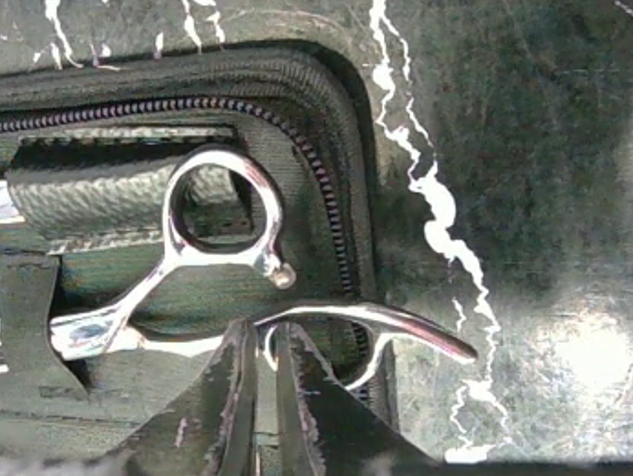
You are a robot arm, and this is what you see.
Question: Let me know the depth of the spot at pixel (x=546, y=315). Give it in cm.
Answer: 14.8 centimetres

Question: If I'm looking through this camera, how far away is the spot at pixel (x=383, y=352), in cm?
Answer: 15.5 centimetres

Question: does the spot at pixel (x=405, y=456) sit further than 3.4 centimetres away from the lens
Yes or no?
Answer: Yes

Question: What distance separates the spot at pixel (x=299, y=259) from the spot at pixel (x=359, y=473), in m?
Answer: 0.074 metres

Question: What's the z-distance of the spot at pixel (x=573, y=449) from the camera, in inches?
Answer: 6.2 inches

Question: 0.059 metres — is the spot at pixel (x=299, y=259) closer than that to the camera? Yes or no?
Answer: No

